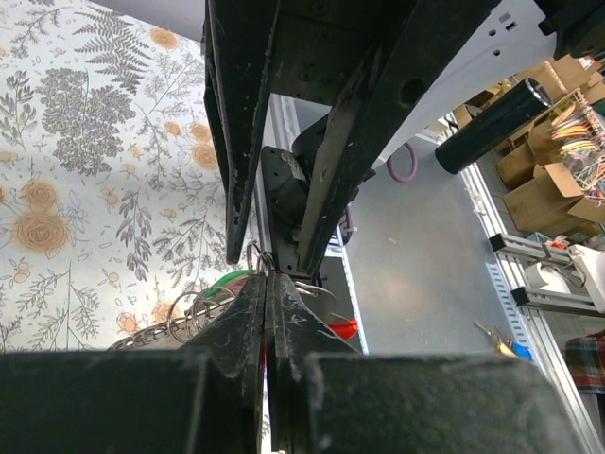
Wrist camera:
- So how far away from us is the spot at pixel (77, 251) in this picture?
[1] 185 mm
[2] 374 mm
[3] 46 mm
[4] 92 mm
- 2
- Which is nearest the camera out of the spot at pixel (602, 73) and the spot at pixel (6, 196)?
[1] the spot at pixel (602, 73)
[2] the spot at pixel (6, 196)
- 2
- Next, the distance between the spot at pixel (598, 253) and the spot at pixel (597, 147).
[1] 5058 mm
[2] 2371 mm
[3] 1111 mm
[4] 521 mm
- 2
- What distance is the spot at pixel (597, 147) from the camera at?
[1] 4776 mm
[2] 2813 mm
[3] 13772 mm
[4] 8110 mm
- 2
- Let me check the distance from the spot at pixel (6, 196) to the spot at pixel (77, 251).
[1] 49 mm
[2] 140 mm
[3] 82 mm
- 3
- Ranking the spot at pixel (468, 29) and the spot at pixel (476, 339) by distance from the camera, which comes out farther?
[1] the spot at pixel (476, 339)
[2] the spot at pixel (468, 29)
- 1
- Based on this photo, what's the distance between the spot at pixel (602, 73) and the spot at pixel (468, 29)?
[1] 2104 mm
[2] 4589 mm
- 2
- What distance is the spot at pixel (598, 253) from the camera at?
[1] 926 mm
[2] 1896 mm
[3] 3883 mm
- 1
